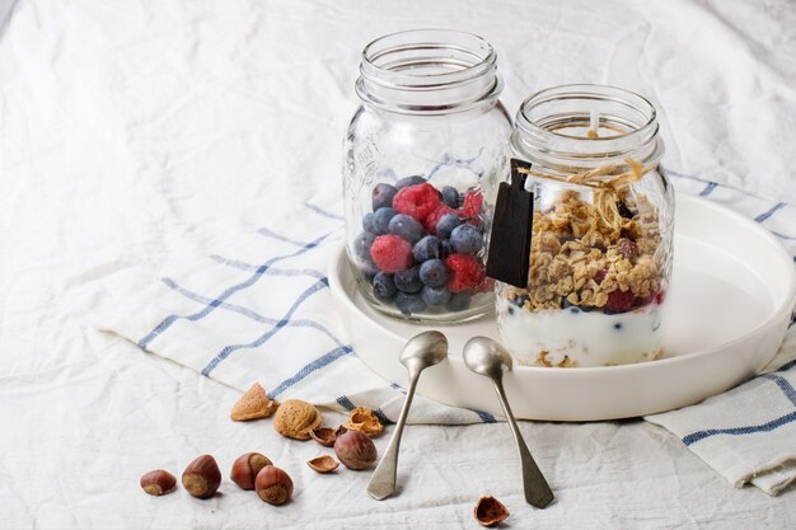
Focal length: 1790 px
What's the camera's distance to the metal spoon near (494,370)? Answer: Somewhere near 0.803m.
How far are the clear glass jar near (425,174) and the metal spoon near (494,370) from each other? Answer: My estimate is 0.126m.
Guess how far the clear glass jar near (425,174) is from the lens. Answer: I'd estimate 0.884m.
